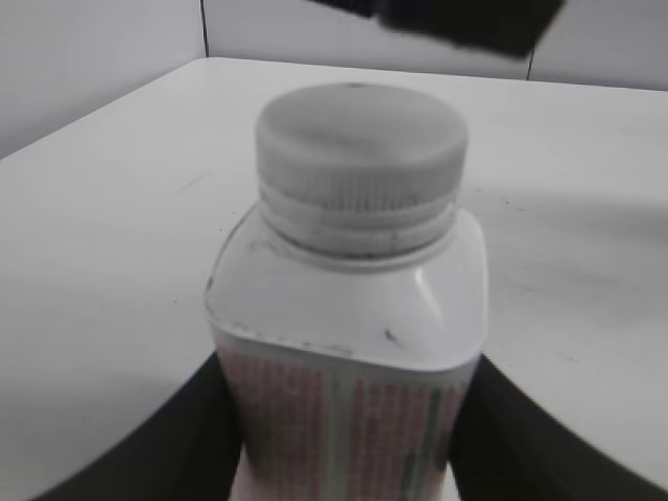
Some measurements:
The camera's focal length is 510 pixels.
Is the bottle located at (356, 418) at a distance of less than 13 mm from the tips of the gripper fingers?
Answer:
no
